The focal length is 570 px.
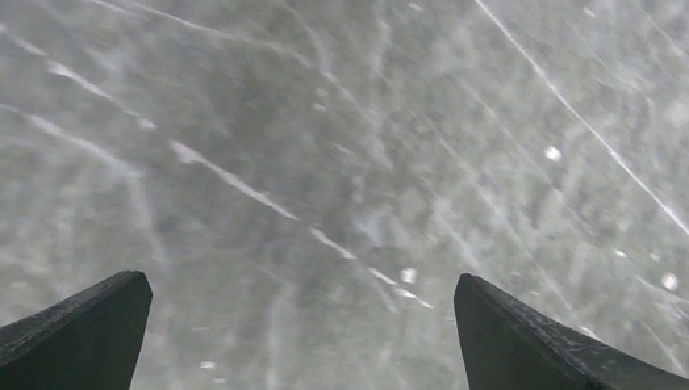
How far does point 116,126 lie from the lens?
379mm

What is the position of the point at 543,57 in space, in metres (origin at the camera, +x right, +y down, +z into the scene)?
(0.123, -0.085, 0.360)

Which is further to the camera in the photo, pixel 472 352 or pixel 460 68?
pixel 460 68

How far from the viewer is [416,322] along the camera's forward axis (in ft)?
1.057

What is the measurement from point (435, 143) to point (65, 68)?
264 millimetres

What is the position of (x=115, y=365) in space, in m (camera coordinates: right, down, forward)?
(-0.052, 0.039, 0.125)

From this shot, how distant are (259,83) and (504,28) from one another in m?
0.161

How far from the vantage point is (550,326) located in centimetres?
10.7

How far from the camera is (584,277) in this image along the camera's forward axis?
0.319 m

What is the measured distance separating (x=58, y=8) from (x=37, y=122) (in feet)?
0.297

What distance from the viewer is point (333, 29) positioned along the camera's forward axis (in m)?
0.382

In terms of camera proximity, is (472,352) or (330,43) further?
(330,43)

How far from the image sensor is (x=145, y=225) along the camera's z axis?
356mm

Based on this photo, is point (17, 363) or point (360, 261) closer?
point (17, 363)

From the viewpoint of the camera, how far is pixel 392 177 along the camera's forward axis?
0.348 m

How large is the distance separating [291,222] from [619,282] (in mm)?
190

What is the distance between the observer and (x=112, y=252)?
1.160ft

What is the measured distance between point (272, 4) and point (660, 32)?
24.7 cm

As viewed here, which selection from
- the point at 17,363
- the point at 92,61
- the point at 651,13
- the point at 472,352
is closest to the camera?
the point at 17,363

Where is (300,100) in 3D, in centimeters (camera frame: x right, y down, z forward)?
(-2.9, -6.1, 37.0)

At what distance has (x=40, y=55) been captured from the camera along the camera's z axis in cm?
40.2

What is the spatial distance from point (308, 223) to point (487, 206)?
0.107 metres

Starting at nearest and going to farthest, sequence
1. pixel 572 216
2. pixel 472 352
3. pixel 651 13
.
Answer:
pixel 472 352, pixel 572 216, pixel 651 13
